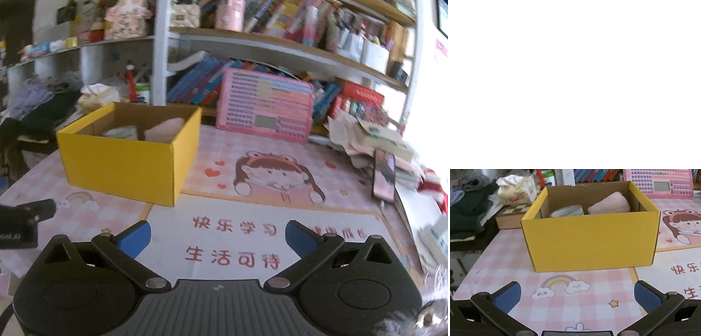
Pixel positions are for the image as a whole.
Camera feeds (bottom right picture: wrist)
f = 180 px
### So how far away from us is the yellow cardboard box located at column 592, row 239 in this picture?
About 31 cm from the camera.

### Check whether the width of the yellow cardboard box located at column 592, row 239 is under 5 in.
No

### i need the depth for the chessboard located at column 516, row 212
It's 52 cm away.

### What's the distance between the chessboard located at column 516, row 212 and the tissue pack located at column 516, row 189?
roughly 8 cm

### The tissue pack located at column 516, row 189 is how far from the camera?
It's about 54 cm away.

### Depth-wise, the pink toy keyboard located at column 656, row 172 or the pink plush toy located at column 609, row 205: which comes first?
Should be the pink plush toy.

